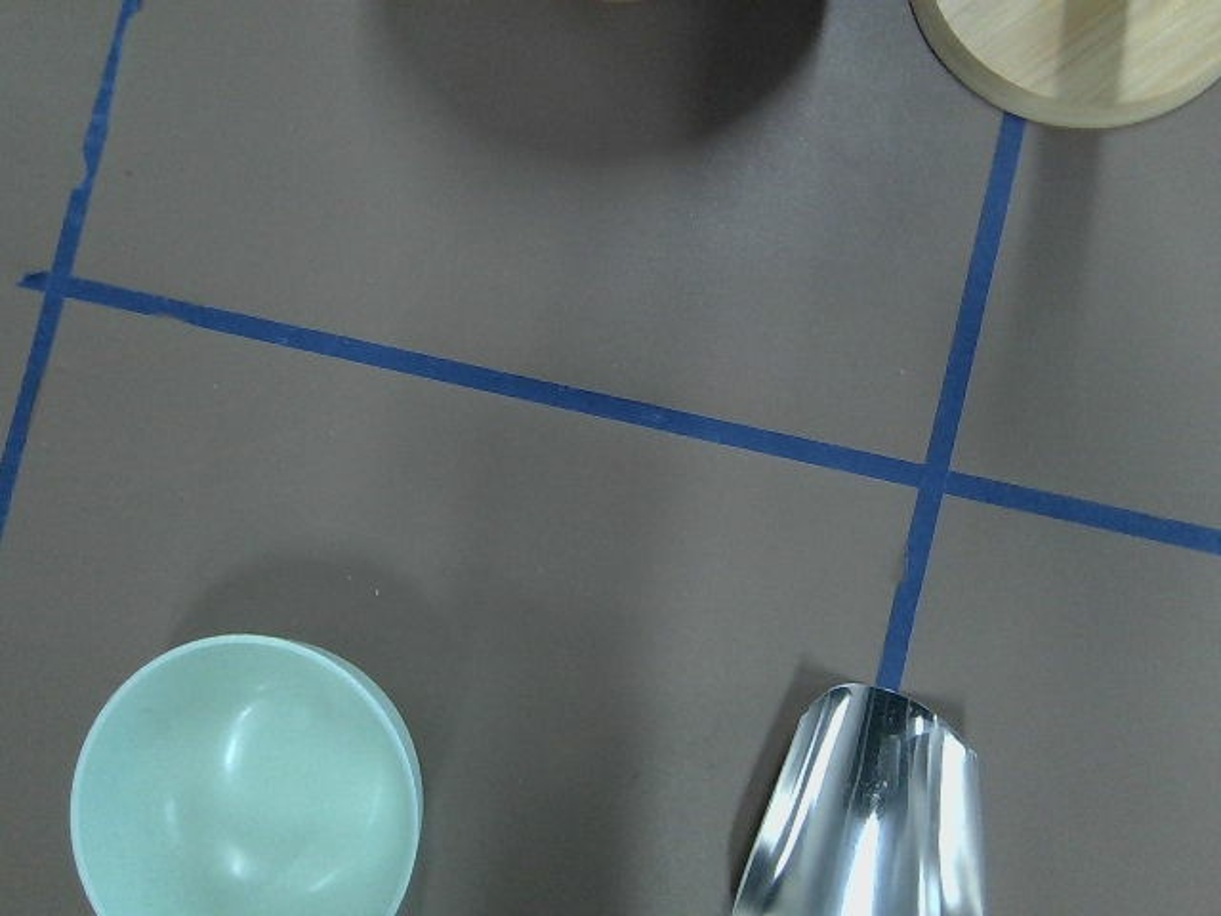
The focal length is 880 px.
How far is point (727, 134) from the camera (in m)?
0.384
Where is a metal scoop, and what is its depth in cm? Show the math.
Pixel: (870, 831)
Edge pixels: (771, 799), (977, 799)
Apparent size = 977 - 771 = 206 px
Real size ≈ 8.2 cm
Depth = focal length * real size / apparent size = 880 * 8.2 / 206 = 35.0 cm
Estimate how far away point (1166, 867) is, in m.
0.354
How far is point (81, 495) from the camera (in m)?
0.400
